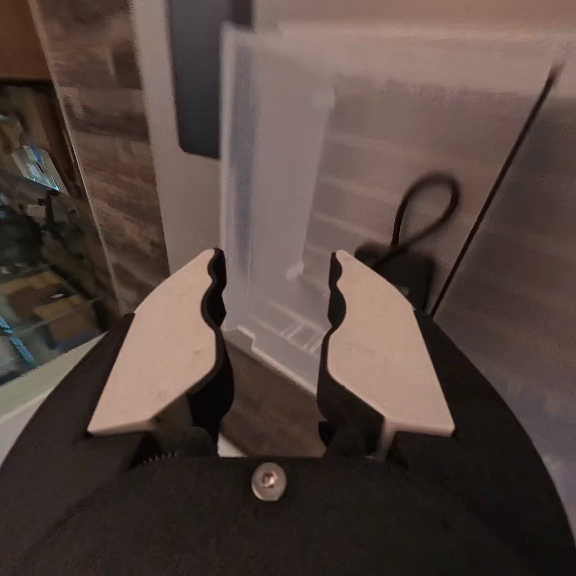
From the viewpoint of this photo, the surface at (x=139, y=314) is 9 cm away.
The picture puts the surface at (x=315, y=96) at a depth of 23 cm.
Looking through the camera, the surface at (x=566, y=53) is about 15 cm away.
